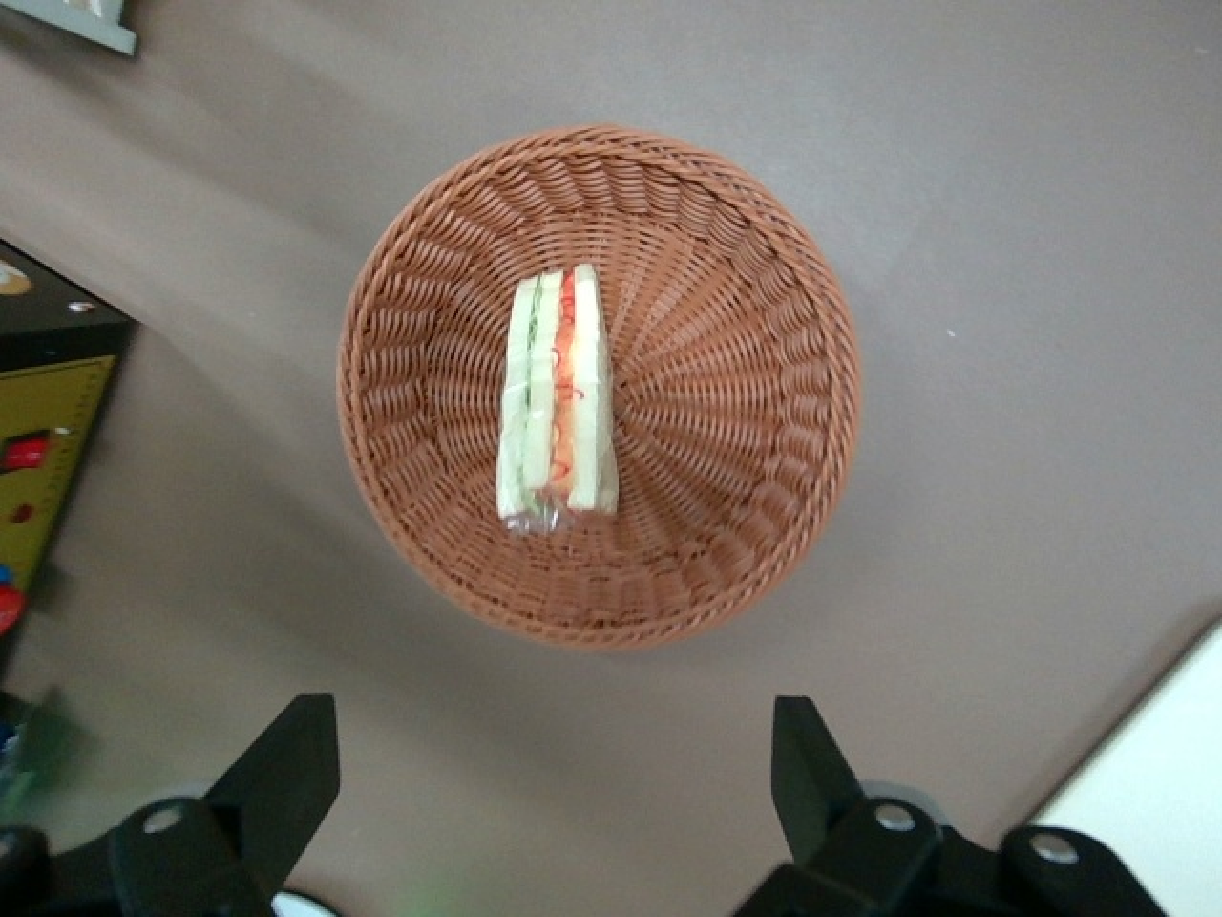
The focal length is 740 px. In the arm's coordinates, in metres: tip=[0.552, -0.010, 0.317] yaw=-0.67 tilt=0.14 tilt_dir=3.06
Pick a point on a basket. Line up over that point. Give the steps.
Basket: pixel (764, 440)
Going straight down, the gripper lands at: (648, 437)
Error right in the image: about 0.071 m
Error up in the image: about -0.003 m
Image right, in the arm's axes = (cos(yaw), sin(yaw)) = (cos(-0.67), sin(-0.67)) = (0.784, -0.621)
Image up, in the arm's axes = (-sin(yaw), cos(yaw)) = (0.621, 0.784)
Move = error right * image right + error up * image up = 0.071 * (0.784, -0.621) + (-0.003) * (0.621, 0.784) = (0.054, -0.046) m
Goal = tip + move = (0.552, -0.010) + (0.054, -0.046) = (0.606, -0.056) m
Length of the move = sqrt(0.054^2 + (-0.046)^2) = 0.071 m
Lined up before moving (within 0.02 m)? 0.071 >= 0.02, so no
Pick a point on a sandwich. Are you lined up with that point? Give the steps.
Sandwich: pixel (556, 402)
Going straight down, the gripper lands at: (648, 437)
Error right in the image: about -0.040 m
Error up in the image: about 0.033 m
Image right, in the arm's axes = (cos(yaw), sin(yaw)) = (cos(-0.67), sin(-0.67)) = (0.784, -0.621)
Image up, in the arm's axes = (-sin(yaw), cos(yaw)) = (0.621, 0.784)
Move = error right * image right + error up * image up = -0.040 * (0.784, -0.621) + 0.033 * (0.621, 0.784) = (-0.011, 0.051) m
Goal = tip + move = (0.552, -0.010) + (-0.011, 0.051) = (0.541, 0.041) m
Length of the move = sqrt((-0.011)^2 + 0.051^2) = 0.052 m
Lined up (within 0.02 m)? 0.052 >= 0.02, so no
